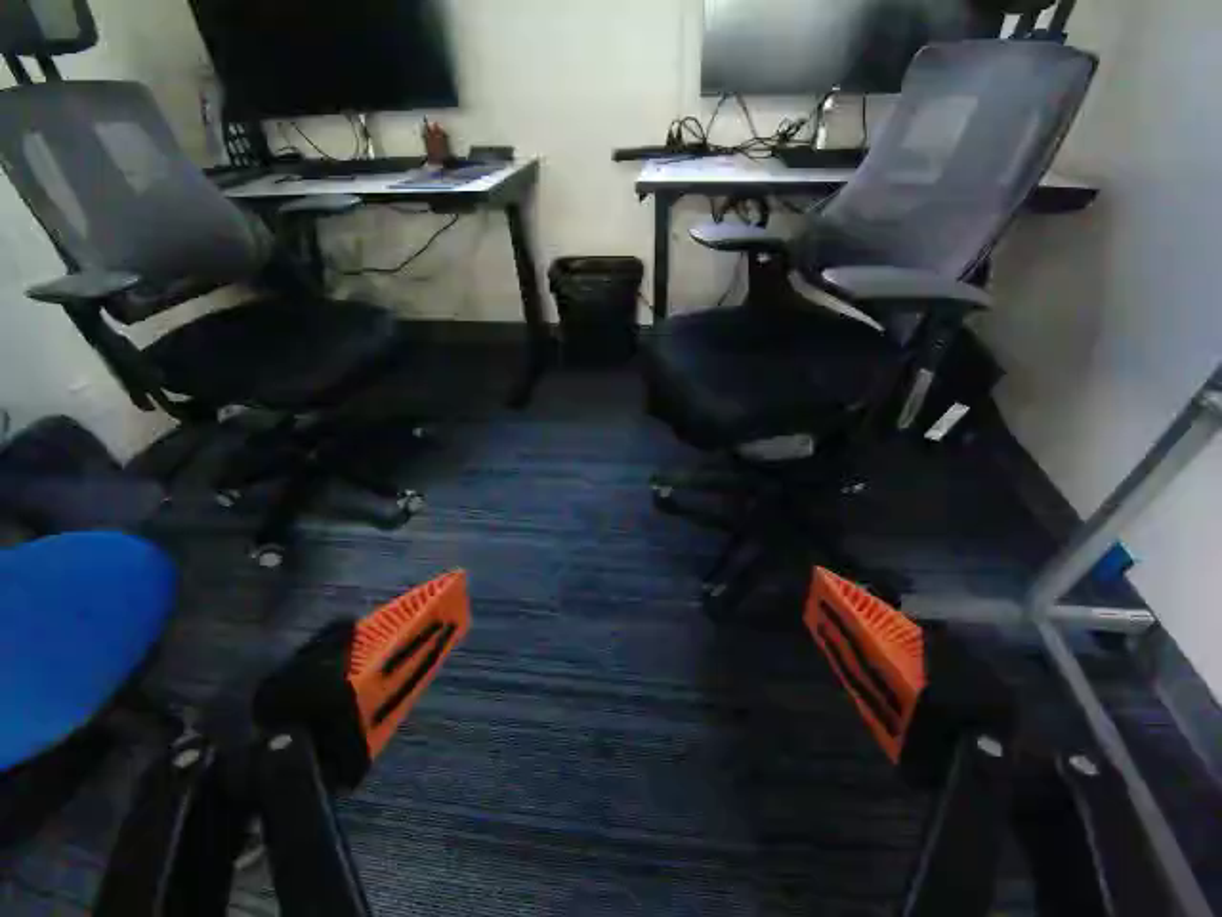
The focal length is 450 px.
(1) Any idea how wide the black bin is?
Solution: Roughly 0.31 metres
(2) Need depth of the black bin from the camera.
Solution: Roughly 1.76 metres
